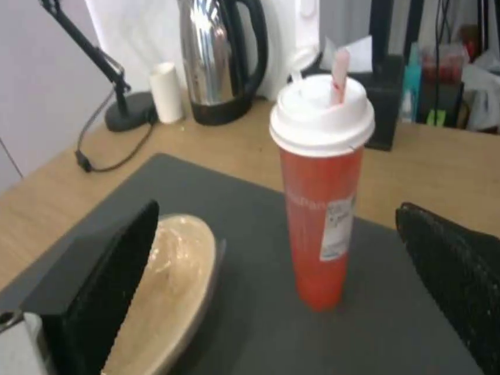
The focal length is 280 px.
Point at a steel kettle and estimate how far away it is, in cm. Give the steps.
Position in the image: (222, 88)
Endpoints: (183, 63), (267, 58)
Size in pixels = √((267 - 183)² + (63 - 58)²) = 84 px
True size ≈ 18.5 cm
Distance from the camera = focal length × true size / size in pixels = 280 × 18.5 / 84 = 61.7 cm
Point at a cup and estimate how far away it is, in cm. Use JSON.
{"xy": [321, 136], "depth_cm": 22.2}
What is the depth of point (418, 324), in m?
0.306
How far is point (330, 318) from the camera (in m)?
0.326
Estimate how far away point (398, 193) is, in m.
0.440
